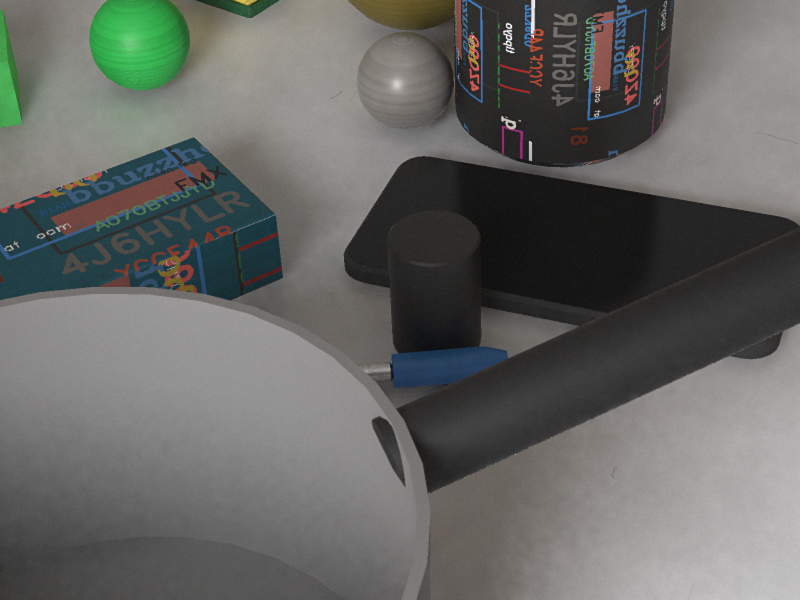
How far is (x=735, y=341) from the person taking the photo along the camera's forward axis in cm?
36.4

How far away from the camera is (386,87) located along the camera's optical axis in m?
0.599

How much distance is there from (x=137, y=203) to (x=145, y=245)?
0.026 meters

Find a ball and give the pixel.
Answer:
[405, 81]

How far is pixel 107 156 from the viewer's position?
0.619 meters

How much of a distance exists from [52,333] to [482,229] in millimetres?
200

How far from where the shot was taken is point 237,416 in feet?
1.352

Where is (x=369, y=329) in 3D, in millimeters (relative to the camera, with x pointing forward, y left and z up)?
(527, 11, -10)

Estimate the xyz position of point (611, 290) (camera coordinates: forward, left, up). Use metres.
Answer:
(0.526, -0.074, 0.003)

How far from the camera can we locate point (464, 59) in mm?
592

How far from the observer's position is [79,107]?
0.650 m

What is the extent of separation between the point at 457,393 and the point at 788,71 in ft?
1.154

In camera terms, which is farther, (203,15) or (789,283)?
(203,15)

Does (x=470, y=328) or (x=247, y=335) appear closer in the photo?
(x=247, y=335)

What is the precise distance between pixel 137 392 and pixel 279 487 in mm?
47

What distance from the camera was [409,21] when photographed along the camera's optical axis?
664mm

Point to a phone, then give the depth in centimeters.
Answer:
(563, 238), 55.0 centimeters

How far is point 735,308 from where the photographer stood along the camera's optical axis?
0.362 m

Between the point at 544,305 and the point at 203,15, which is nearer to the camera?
the point at 544,305
